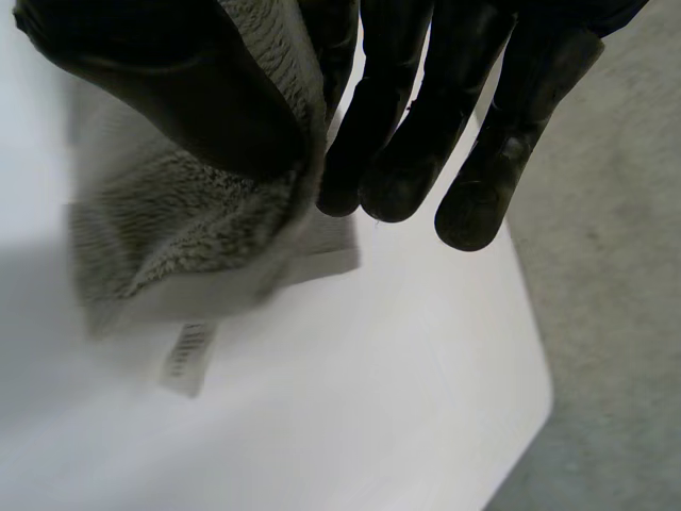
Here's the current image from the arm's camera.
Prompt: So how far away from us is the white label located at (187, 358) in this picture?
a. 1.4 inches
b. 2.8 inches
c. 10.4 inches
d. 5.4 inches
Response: c

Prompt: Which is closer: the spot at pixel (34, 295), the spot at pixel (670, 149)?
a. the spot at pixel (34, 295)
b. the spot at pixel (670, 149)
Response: a

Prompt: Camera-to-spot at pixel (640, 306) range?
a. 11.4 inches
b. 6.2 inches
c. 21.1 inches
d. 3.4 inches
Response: c

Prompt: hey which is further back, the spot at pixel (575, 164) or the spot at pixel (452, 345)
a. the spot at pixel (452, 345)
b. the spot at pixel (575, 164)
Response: b

